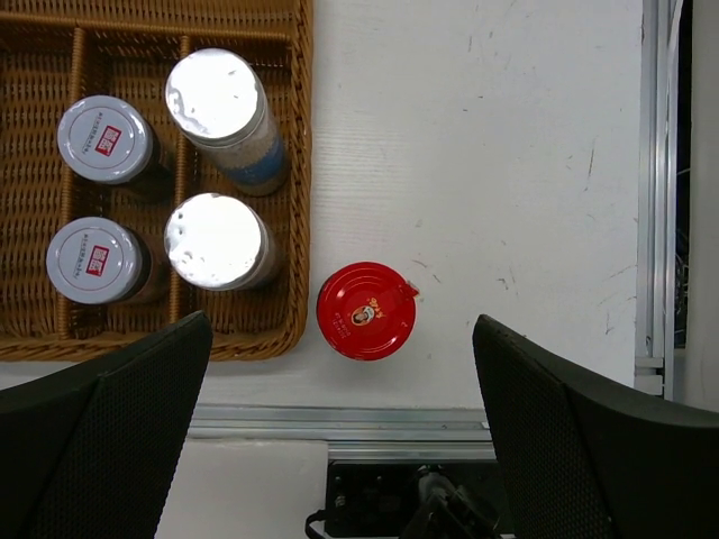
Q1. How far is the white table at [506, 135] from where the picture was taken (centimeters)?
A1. 44.4 centimeters

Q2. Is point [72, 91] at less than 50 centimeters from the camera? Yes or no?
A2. yes

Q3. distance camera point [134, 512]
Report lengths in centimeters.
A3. 10.1 centimeters

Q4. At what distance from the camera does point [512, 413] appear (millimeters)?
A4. 111 millimeters

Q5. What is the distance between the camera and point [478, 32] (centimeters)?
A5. 44.3 centimeters

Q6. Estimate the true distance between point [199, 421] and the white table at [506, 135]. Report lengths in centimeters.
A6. 41.0 centimeters

